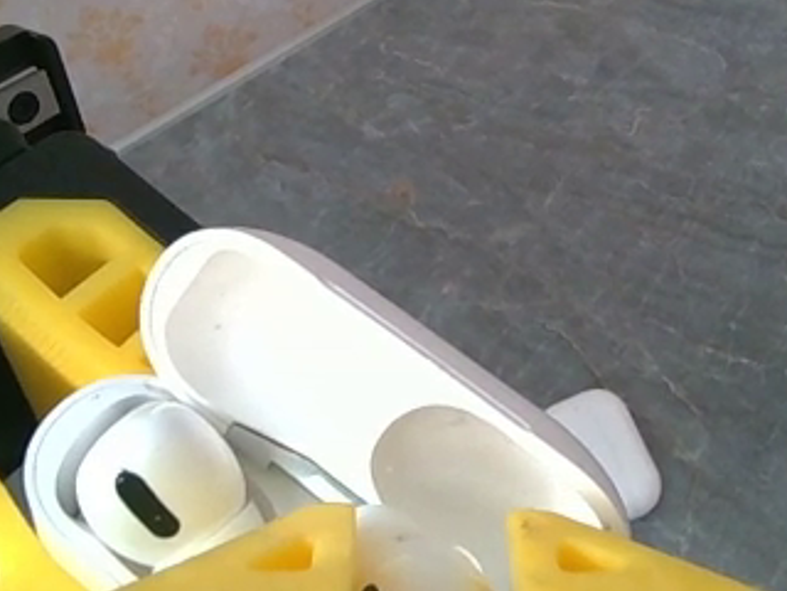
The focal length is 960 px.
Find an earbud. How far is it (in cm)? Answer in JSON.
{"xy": [161, 483], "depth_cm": 9.4}
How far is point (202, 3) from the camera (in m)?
0.719
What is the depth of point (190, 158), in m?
0.634
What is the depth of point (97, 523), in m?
0.096
